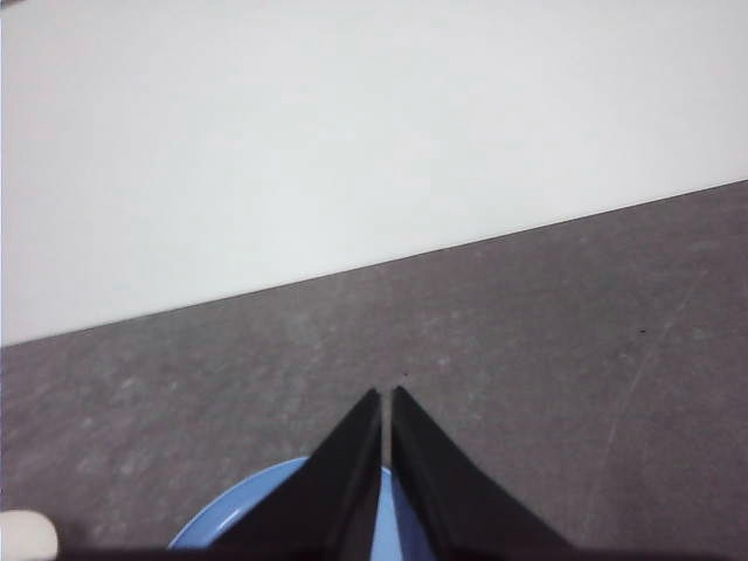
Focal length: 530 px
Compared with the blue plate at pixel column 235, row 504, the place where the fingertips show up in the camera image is higher.
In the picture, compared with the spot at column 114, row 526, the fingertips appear higher.
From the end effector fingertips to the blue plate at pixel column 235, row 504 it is 340 millimeters.
